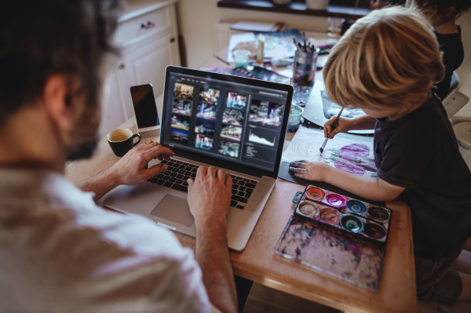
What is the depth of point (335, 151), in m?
0.995
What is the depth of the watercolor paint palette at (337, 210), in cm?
72.5
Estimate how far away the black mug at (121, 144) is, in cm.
98.7
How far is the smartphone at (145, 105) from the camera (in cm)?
104.8
